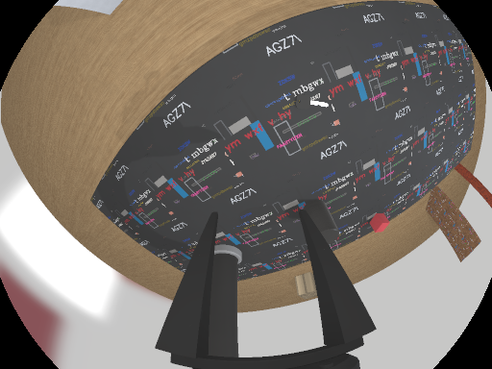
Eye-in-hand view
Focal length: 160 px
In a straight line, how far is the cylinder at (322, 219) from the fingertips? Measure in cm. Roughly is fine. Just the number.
19
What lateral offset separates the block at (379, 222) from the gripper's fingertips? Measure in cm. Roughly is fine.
34 to the right
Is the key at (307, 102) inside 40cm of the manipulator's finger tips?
yes
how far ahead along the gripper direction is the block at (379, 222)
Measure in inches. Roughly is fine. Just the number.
4
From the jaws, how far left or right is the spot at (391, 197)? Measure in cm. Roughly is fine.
37 to the right
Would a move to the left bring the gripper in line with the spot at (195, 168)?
yes
